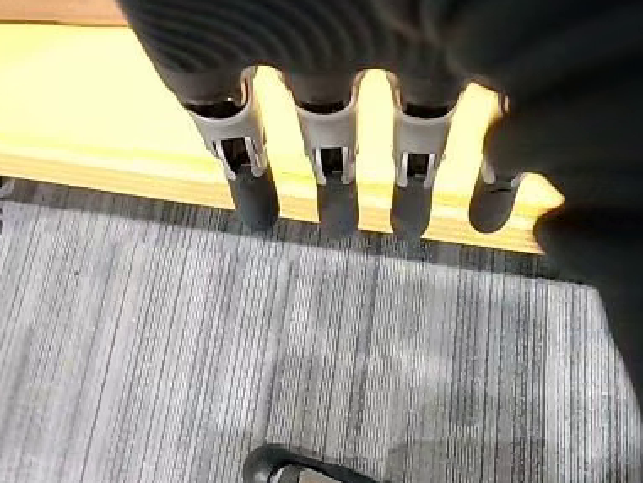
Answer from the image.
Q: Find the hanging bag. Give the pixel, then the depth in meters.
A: Not in view
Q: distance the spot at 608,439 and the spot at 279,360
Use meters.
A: ~0.391 m
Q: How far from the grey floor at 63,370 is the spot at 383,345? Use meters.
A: ~0.387 m
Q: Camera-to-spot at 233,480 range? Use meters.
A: ~0.564 m
